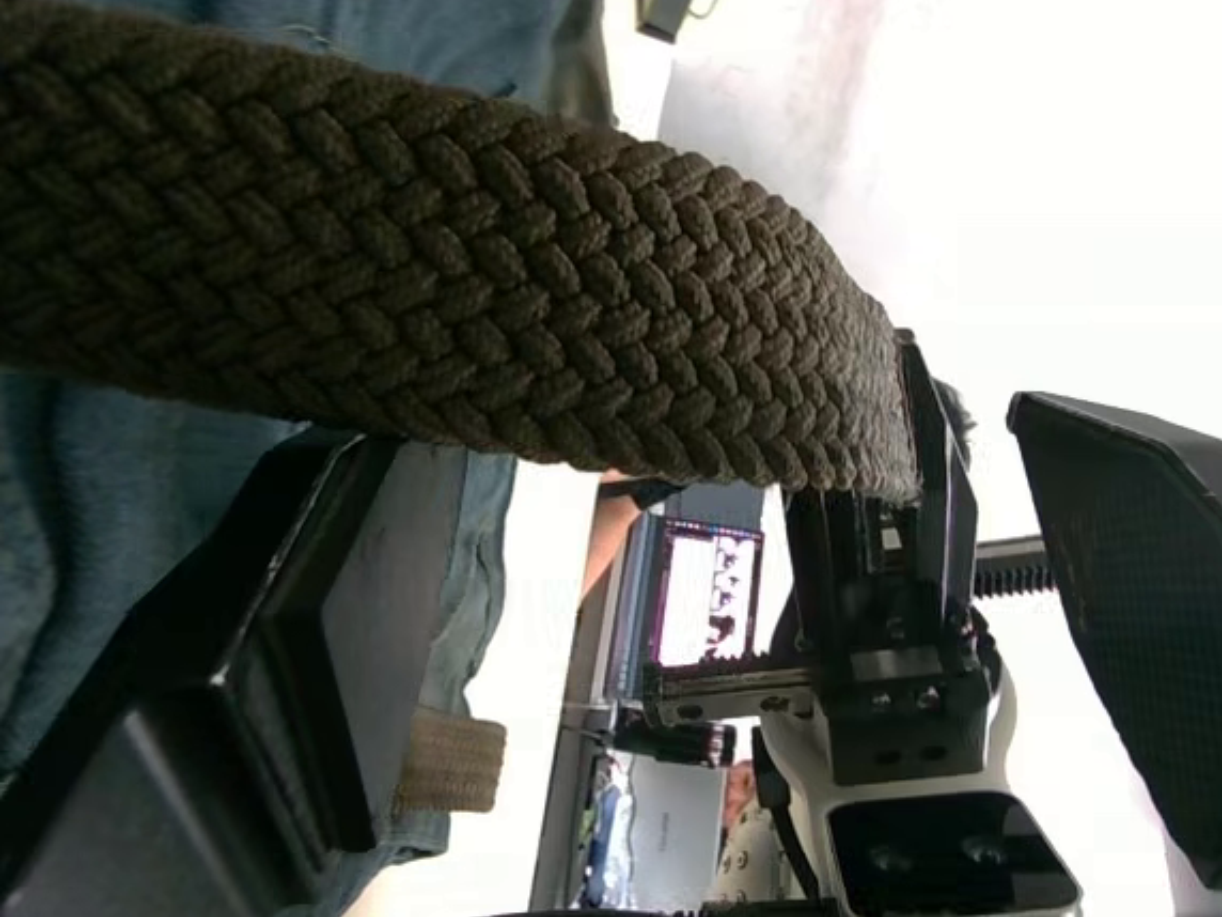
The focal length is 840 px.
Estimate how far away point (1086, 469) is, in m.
0.086
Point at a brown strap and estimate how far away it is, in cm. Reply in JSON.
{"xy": [253, 227], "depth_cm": 6.1}
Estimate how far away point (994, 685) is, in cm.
16.4
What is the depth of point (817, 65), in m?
0.802
